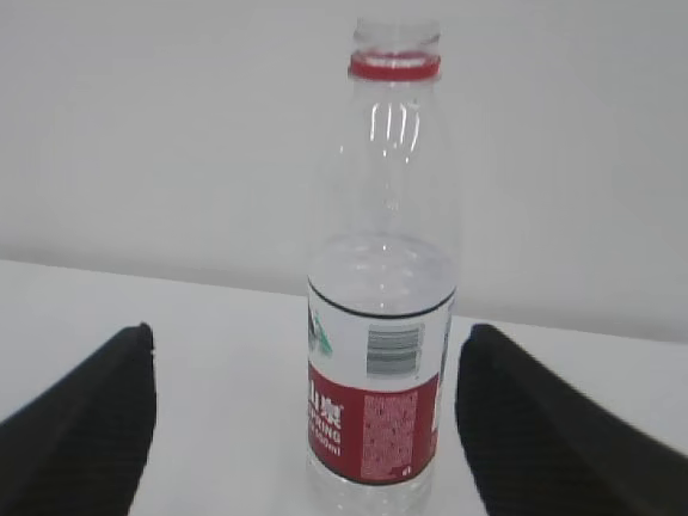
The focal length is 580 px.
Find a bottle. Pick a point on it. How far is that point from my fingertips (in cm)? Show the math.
Where the fingertips would meet: at (302, 347), depth ≈ 12.1 cm
Bottle: at (384, 209), depth ≈ 21.6 cm
Forward = object depth − fingertip depth = 21.6 − 12.1 = 9.5 cm
Right of the fingertips ≈ 2.9 cm
Down from the fingertips ≈ -3.1 cm
Total distance = √(forward² + right² + down²) = √(9.5² + 2.9² + (-3.1)²) = 10.4 cm
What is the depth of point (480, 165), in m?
0.405
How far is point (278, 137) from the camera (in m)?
0.427
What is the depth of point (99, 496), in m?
0.091
